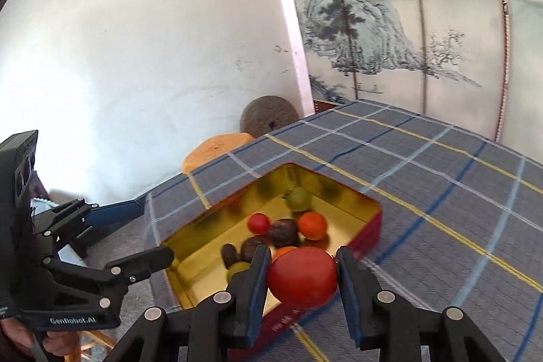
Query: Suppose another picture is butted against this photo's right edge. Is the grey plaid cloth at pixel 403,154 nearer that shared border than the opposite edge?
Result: yes
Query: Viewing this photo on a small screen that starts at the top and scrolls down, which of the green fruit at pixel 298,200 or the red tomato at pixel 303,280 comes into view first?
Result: the green fruit
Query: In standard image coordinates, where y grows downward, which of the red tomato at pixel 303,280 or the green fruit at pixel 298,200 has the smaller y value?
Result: the green fruit
